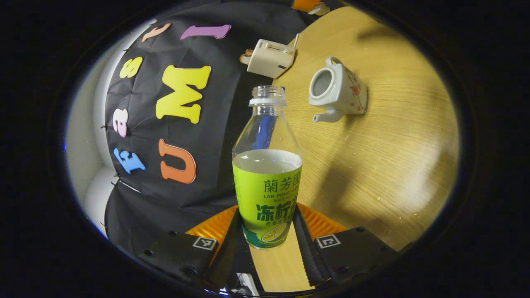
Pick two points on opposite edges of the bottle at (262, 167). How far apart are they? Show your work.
True size ≈ 5.2 cm
Edges: (232, 167), (301, 167)
Size in pixels = 301 - 232 = 69 px
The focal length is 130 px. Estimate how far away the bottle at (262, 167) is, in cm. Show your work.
Distance from the camera = focal length * true size / size in pixels = 130 * 5.2 / 69 = 9.8 cm
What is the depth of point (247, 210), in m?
0.10
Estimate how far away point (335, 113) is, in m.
0.13
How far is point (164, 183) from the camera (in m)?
0.66
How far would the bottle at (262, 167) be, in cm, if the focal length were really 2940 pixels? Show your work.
Distance from the camera = focal length * true size / size in pixels = 2940 * 5.2 / 69 = 221.6 cm
